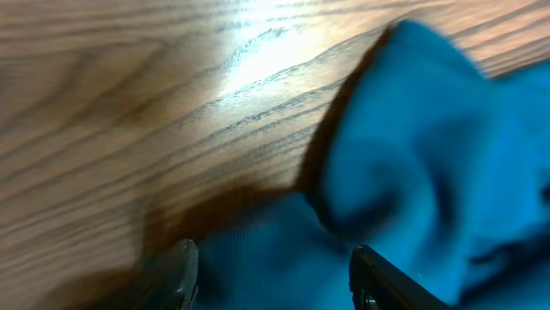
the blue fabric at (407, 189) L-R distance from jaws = right: 2.8 in
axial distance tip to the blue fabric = 2.2 in
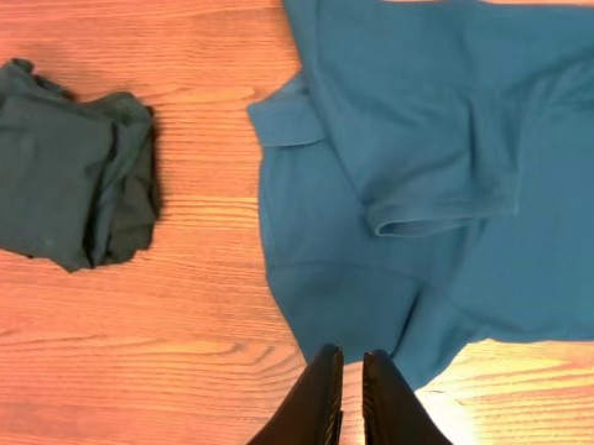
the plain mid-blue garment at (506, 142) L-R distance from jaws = right: 6.3 in
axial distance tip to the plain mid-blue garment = 13.7 in
